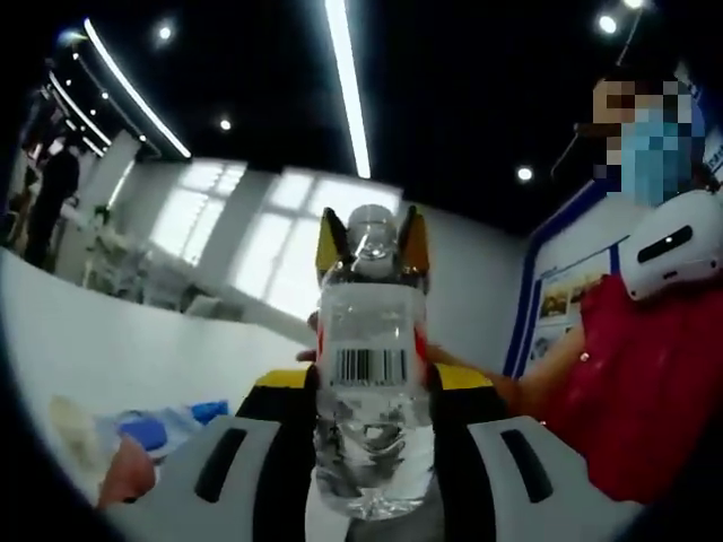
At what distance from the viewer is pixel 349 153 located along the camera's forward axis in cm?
283.4

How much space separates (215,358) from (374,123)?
7.827 feet

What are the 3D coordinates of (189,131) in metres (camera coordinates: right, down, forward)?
(-3.152, -2.291, 2.763)

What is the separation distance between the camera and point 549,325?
1.537 meters

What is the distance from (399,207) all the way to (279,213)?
1481 millimetres

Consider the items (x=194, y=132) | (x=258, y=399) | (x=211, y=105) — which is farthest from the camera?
(x=194, y=132)

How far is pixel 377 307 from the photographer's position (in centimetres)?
10.6

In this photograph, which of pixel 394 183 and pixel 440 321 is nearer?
pixel 440 321

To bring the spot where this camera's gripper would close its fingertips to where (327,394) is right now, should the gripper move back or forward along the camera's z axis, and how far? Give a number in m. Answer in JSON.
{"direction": "back", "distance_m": 0.037}

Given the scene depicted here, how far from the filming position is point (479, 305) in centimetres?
233.6

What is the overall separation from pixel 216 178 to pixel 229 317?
7.636ft

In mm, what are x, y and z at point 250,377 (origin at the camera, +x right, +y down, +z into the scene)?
(-463, 435, 758)

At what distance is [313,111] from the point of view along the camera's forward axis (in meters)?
2.244

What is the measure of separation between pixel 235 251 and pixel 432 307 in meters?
2.432

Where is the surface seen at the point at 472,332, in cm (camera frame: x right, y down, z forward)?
(104.8, 70.9, 225.5)

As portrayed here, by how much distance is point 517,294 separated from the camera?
2348 mm

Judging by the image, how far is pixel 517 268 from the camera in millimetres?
2444

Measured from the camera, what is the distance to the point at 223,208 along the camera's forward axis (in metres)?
2.900

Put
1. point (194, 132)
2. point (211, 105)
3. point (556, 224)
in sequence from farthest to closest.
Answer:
1. point (194, 132)
2. point (211, 105)
3. point (556, 224)

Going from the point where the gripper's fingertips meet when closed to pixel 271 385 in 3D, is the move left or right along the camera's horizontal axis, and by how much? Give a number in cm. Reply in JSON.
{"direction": "left", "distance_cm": 3.9}

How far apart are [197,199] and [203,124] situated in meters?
1.233

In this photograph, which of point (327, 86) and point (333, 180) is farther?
point (333, 180)

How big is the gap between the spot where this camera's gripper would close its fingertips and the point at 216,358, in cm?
94.3

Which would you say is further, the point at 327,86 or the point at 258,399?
the point at 327,86

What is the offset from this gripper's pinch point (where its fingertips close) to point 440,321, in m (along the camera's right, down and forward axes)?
(0.698, 0.531, 2.195)

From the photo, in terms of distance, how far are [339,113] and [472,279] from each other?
7.590 feet

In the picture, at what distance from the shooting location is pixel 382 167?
2.780 m
